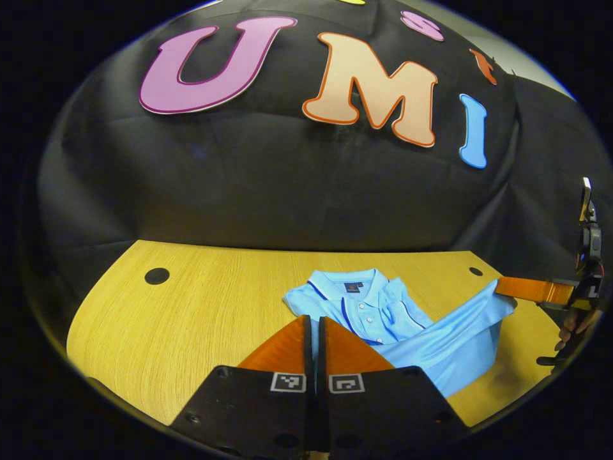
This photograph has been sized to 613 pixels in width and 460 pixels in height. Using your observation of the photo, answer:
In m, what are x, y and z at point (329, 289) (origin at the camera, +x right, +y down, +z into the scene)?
(0.040, 0.118, 0.344)

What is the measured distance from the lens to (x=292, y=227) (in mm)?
426

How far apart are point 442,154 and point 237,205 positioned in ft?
1.619

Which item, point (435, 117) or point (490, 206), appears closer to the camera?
point (435, 117)

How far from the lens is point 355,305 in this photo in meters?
0.309

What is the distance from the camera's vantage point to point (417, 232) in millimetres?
495

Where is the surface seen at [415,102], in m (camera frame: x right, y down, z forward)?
(0.240, -0.331, 0.326)

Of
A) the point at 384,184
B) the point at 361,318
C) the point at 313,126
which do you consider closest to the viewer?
the point at 361,318

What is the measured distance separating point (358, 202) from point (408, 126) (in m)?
0.231

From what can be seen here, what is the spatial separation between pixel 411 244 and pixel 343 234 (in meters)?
0.217

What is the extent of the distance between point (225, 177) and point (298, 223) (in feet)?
0.596

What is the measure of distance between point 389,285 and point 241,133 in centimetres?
41.1

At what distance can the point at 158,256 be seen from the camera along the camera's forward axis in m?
0.350

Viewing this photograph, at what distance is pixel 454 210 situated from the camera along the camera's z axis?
48.7cm

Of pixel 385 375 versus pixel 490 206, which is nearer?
pixel 385 375

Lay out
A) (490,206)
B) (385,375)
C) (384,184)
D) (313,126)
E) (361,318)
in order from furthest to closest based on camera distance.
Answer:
(490,206) > (384,184) > (313,126) > (361,318) > (385,375)

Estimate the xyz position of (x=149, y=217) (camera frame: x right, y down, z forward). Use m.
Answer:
(-0.335, -0.032, 0.338)

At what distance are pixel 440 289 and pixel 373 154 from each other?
36.3 cm

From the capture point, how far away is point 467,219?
1.726 ft

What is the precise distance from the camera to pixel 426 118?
34.6 centimetres

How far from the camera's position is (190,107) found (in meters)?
0.249

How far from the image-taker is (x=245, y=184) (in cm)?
35.5

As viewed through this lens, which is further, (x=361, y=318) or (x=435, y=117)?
(x=435, y=117)
